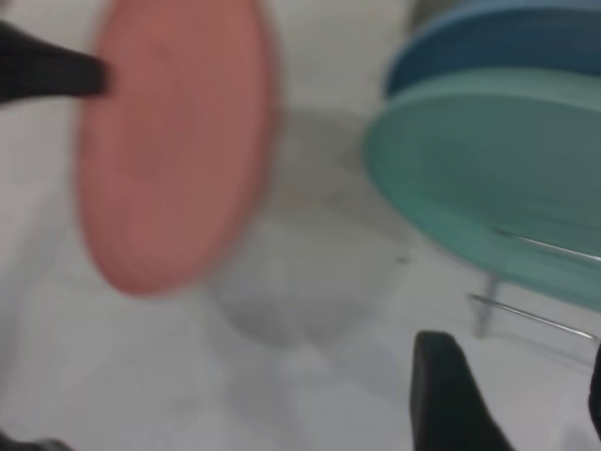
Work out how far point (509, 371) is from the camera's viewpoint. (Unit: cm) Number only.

35.9

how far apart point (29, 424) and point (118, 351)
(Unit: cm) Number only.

11.2

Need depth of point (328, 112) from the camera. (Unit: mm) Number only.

495

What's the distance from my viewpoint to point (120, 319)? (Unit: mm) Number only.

518

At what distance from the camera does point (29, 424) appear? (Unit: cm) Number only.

52.3

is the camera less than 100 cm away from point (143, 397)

yes

